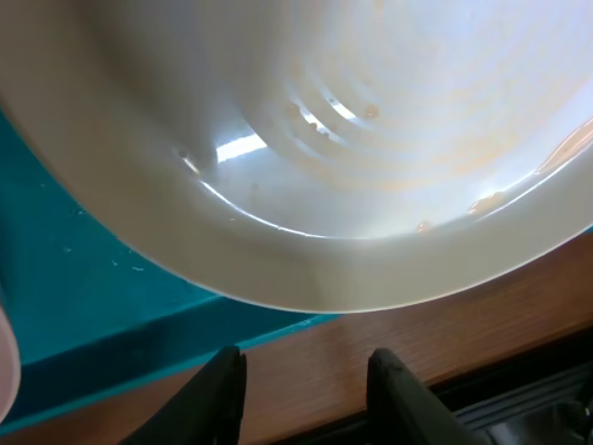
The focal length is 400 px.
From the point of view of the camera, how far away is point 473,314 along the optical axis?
0.21 m

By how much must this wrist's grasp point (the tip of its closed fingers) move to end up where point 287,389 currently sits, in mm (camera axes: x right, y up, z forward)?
(-6, -54, 115)

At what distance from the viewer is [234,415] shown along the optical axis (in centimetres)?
8.5

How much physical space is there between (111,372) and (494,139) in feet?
0.51

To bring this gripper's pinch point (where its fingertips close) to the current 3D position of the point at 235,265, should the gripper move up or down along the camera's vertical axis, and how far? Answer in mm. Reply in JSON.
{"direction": "up", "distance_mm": 22}

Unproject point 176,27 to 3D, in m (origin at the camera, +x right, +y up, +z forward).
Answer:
(-0.025, 0.041, 0.084)

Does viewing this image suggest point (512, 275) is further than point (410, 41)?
Yes

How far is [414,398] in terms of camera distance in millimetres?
68

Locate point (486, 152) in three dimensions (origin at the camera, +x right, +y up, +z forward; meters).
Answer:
(0.062, 0.023, 0.129)

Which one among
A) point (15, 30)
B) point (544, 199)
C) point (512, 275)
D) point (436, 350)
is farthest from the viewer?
point (436, 350)

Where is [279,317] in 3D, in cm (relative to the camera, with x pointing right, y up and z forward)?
(-0.6, -3.5, 14.9)

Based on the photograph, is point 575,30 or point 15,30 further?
point 575,30

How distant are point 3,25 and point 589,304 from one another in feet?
0.96

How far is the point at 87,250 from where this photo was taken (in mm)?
118

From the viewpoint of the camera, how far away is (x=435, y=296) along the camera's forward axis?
0.14m

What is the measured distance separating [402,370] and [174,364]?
98 mm

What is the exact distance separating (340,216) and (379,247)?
0.02m

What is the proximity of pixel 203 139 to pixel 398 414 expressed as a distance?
2.98 inches

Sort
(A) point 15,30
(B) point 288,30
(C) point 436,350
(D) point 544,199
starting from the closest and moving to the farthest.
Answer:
(A) point 15,30, (B) point 288,30, (D) point 544,199, (C) point 436,350

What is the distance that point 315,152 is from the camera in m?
0.11

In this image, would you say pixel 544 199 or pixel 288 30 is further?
pixel 544 199

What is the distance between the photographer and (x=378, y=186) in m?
0.13

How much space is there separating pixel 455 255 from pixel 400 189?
36 millimetres

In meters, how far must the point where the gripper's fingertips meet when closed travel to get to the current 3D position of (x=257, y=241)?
0.04

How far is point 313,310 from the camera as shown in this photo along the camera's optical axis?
128 millimetres

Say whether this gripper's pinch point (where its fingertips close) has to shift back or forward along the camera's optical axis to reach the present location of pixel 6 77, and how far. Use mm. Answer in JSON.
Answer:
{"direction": "back", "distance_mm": 26}

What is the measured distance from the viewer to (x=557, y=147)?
13.4 centimetres
